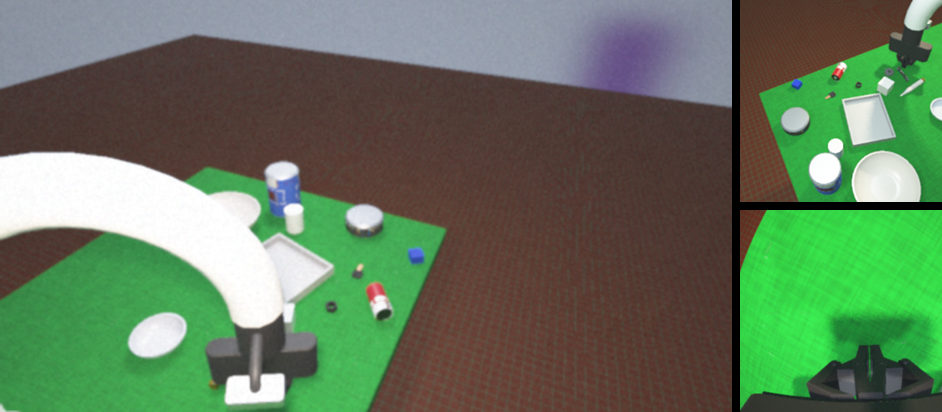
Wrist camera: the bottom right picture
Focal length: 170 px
**I'd like the distance from the camera to the surface at x=866, y=257. No need to be exact.**
Around 12 cm.

**Can you tell how far the surface at x=857, y=319 is from the camera? No need to be exact.**
Around 13 cm.

**Estimate the camera's range to the surface at x=920, y=355. No need to be exact.**
Around 13 cm.

